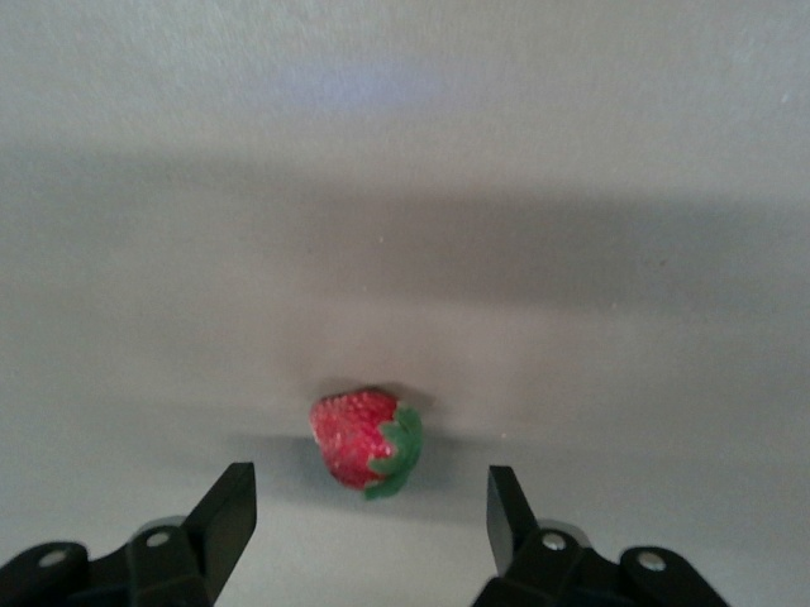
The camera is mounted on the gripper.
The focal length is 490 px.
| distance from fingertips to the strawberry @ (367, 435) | 2.9cm |
